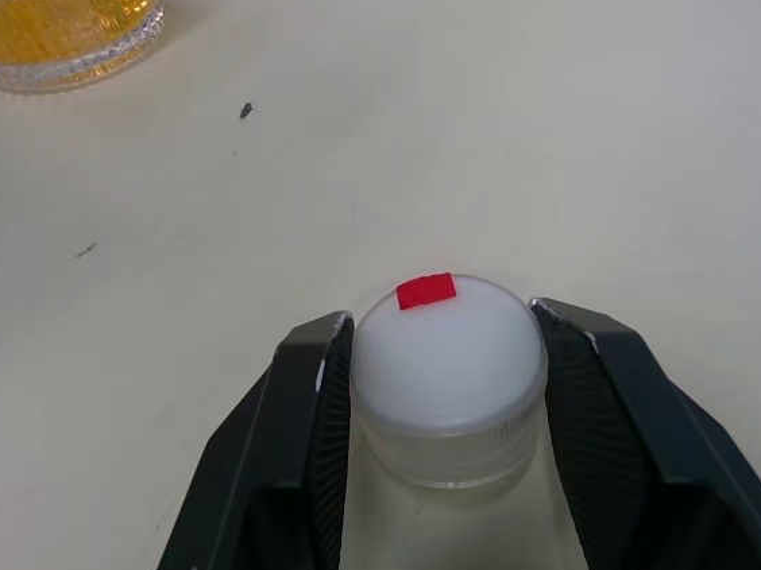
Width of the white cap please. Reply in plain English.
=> Around 3.2 cm across.
